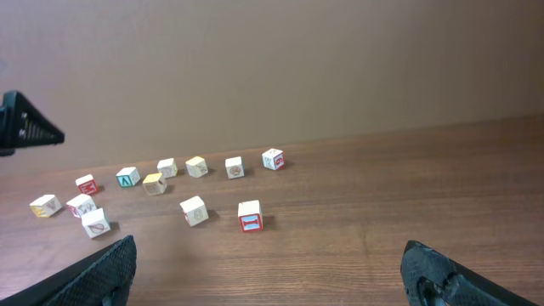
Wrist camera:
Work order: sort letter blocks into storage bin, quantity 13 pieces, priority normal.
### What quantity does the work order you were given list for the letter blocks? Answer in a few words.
13 pieces

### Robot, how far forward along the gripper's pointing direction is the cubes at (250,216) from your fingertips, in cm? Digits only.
23

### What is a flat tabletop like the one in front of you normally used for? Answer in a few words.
Holding things to work on

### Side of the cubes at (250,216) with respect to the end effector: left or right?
left

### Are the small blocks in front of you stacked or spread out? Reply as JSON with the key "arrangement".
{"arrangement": "spread out"}

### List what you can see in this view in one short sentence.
I can see small blocks with coloured faces scattered on a brown wooden surface, a plain grey-beige wall behind, and dark gripper parts at the edges.

